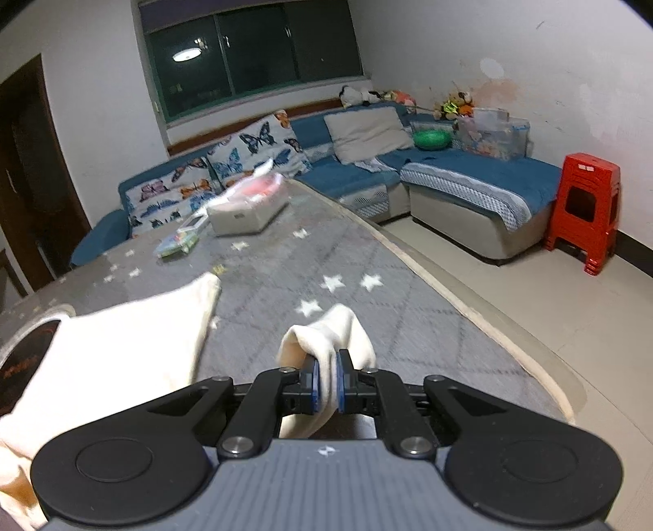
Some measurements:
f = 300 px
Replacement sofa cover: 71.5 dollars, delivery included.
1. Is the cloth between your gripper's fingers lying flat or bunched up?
Bunched up
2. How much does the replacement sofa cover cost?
The replacement sofa cover costs 71.5 dollars.
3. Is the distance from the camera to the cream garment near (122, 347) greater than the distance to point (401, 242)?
No.
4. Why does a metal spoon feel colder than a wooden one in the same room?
Metal conducts heat away from your hand faster than wood does, so it feels colder even at the same temperature.
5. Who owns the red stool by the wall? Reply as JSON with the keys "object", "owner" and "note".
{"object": "red stool", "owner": null, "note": "The photo can't show who owns it."}
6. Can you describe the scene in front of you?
I'm over a grey surface with white stars, with cream cloth on it and some of that cloth at my gripper. Behind it is a blue corner sofa with butterfly-patterned cushions and some soft toys. A red plastic stool stands by the wall on the right, and a dark window is at the back.
